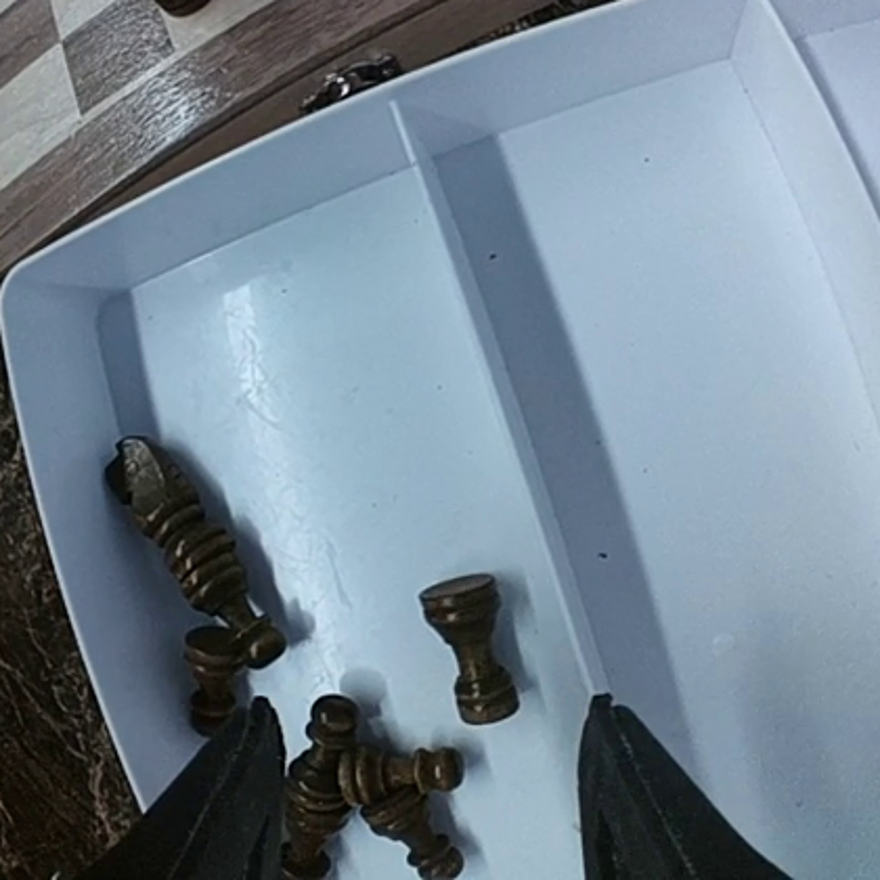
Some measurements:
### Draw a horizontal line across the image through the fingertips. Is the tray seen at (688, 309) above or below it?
In the image, the tray seen at (688, 309) is above the fingertips.

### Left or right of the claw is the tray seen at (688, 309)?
I'd say right.

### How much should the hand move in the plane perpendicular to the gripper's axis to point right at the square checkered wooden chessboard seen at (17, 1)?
126 mm to the left and 116 mm up in the tool frame.

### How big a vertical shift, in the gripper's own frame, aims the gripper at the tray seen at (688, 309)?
The tray seen at (688, 309) is 36 mm up.

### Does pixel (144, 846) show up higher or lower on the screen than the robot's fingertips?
Pixel (144, 846) is lower in the photo.

